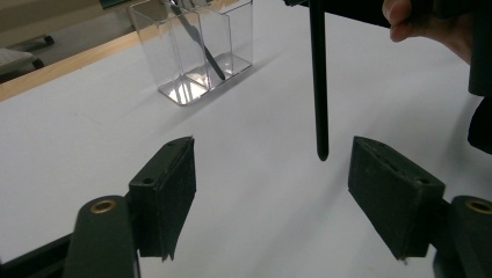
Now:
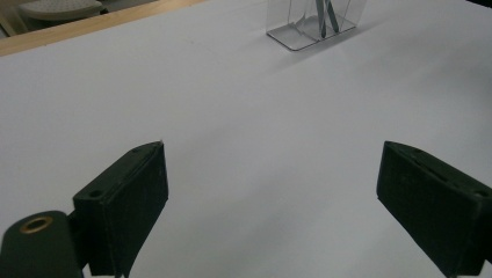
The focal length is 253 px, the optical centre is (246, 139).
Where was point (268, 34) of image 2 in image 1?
[159, 90]
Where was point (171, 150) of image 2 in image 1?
hidden
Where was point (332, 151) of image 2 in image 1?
[210, 225]
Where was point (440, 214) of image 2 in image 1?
on the gripper
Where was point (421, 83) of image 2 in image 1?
[311, 120]
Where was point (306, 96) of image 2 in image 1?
hidden
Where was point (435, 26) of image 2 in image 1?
[329, 51]
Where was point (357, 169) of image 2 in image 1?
[235, 243]
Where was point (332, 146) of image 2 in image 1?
[211, 219]
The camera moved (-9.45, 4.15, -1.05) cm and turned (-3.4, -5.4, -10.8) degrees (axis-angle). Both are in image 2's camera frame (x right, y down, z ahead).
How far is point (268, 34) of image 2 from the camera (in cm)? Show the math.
Match in image 1: (159, 90)
Lens distortion: small
Without the rotation = (159, 90) rotated by (3.4, 5.4, 10.8) degrees = (196, 63)
Shift in x = 196 − 268 = -72 px
Pixels from centre = 196 − 246 = -50 px
Depth = (focal length × move right − pixels from centre × move ahead) ÷ shift = (253 × (-9.45) − (-50) × (-1.05)) ÷ (-72) = (-2390.85 − 52.5) ÷ (-72) = -2443.35 ÷ (-72) = 33.9 cm
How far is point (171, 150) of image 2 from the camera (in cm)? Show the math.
Match in image 1: hidden, so can't triangulate
Estimated depth ≈ 21.3 cm
